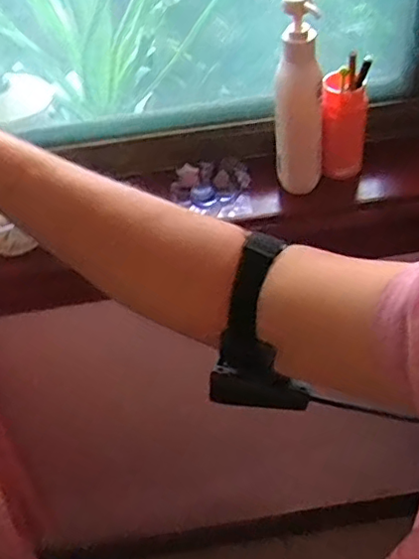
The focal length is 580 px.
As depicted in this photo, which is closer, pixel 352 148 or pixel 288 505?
pixel 352 148

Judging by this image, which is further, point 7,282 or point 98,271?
point 7,282

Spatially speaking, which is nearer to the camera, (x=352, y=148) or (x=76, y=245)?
(x=76, y=245)

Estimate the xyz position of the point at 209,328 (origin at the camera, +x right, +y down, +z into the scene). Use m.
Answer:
(0.001, 0.030, 0.367)

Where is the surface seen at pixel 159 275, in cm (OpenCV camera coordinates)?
(-3.1, -0.3, 36.5)

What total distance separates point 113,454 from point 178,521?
0.311 metres

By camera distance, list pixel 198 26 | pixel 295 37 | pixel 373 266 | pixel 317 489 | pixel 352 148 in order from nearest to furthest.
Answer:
pixel 373 266
pixel 295 37
pixel 352 148
pixel 198 26
pixel 317 489

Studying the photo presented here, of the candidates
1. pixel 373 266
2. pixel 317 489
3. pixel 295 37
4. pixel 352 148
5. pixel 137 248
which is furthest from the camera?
pixel 317 489

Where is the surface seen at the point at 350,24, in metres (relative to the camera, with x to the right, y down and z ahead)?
(0.252, -0.456, 1.009)

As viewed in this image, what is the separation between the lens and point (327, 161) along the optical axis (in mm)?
617

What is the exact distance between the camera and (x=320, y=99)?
0.551 meters

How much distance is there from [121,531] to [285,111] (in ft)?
3.333

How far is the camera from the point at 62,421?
3.135ft

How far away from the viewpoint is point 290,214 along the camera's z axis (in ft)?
2.046

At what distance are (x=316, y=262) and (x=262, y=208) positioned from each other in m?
0.293

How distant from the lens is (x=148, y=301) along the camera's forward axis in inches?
14.60

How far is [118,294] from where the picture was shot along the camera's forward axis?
0.373m

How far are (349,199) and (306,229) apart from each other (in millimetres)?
57

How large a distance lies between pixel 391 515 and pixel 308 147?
3.485 ft

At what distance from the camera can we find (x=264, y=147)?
659 mm

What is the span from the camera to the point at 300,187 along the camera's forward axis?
610 mm

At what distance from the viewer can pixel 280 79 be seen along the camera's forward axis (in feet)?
1.803

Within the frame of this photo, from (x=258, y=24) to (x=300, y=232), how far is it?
0.610 m
